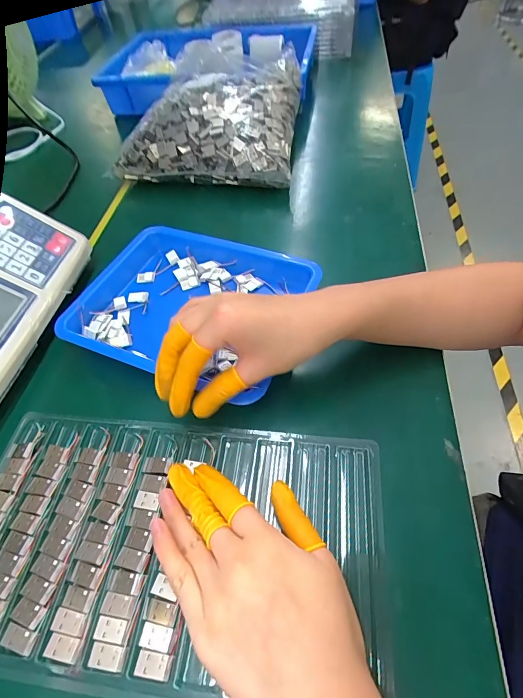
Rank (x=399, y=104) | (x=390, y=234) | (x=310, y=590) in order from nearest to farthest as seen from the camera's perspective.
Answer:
(x=310, y=590), (x=390, y=234), (x=399, y=104)

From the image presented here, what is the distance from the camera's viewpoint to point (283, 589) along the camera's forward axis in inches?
7.57

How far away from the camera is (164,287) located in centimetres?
39.3

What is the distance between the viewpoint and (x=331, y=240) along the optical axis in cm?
47.6

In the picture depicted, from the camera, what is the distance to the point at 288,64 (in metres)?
0.52

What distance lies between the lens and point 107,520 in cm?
25.6

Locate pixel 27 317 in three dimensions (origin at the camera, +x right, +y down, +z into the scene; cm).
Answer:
(-21.3, -2.9, 33.7)

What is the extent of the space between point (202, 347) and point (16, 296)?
218 mm

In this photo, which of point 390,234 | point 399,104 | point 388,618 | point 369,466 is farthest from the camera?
point 399,104

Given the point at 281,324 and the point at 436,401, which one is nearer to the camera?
the point at 281,324

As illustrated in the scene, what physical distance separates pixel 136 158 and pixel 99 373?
0.30 metres

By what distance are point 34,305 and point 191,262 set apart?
0.16 metres

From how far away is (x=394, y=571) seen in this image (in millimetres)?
238

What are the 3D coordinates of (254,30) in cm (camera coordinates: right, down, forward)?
(-1.1, -51.0, 59.5)

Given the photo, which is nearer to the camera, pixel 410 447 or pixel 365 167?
pixel 410 447

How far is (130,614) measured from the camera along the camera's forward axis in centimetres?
22.6

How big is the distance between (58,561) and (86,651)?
2.21 inches

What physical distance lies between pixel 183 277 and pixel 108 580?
27.4 centimetres

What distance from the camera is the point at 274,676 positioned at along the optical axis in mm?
173

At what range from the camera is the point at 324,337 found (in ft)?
0.84

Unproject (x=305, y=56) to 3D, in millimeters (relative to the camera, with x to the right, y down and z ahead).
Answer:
(83, -554, 702)

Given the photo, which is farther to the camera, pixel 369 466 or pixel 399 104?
pixel 399 104

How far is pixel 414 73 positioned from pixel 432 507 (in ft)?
5.95
